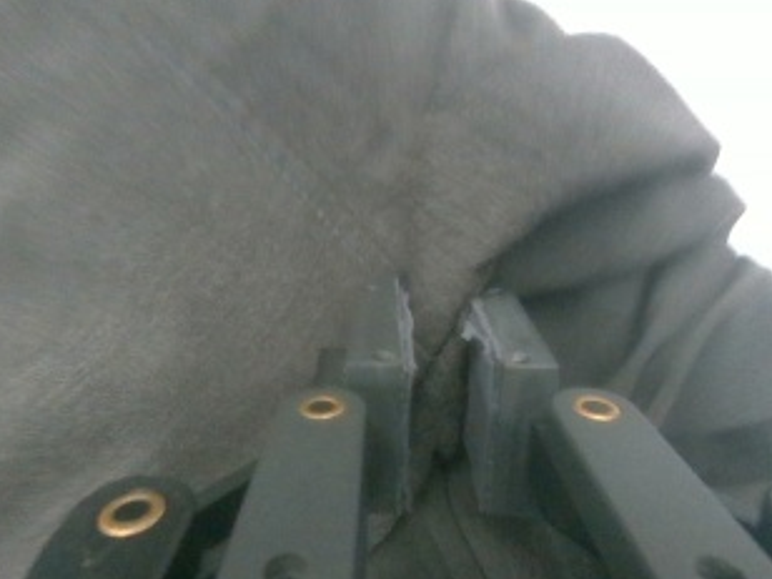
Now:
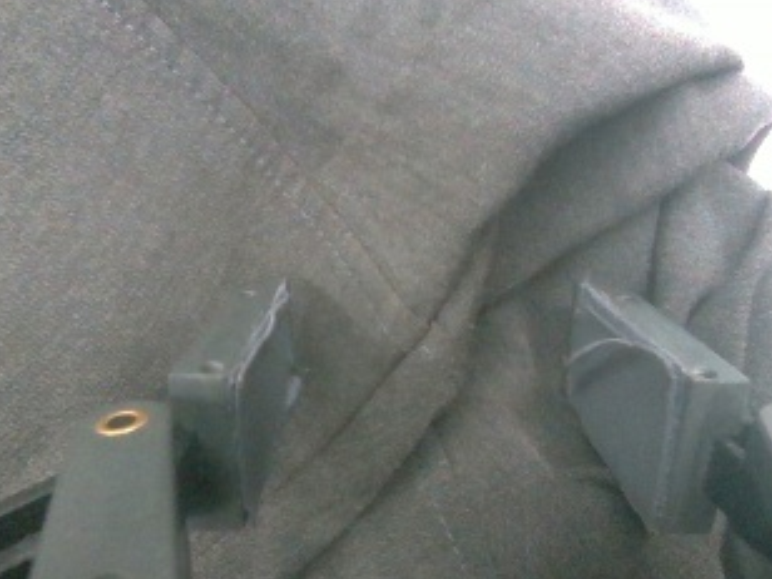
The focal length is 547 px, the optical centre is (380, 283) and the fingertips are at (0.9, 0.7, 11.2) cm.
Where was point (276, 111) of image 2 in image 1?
[334, 170]
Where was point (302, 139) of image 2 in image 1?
[356, 191]
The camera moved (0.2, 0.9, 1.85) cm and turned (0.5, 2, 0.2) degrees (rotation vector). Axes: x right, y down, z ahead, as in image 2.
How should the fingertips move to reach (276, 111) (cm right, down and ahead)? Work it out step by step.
In image 1: (334, 170)
Lens distortion: small
Without the rotation = (334, 170) rotated by (-0.5, -2, -0.2) degrees = (314, 175)
Shift in y = 175 - 111 = 64 px
Pixels from centre = 175 - 283 = -108 px
Depth = (focal length * move down - pixels from centre * move ahead) / shift = (547 * 0.9 - (-108) * 1.85) / 64 = (492.3 - (-199.8)) / 64 = 692.1 / 64 = 10.8 cm
Right of the camera = (x - centre x) * depth / focal length = (276 - 380) * 10.8 / 547 = -2.1 cm
Down from the camera = (y - centre y) * depth / focal length = (111 - 283) * 10.8 / 547 = -3.4 cm
From the fingertips = (right, down, depth) - fingertips = (-2.1, -3.4, 10.8) - (0.9, 0.7, 11.2) = (-3.0, -4.1, -0.4) cm
Between the fingers? no
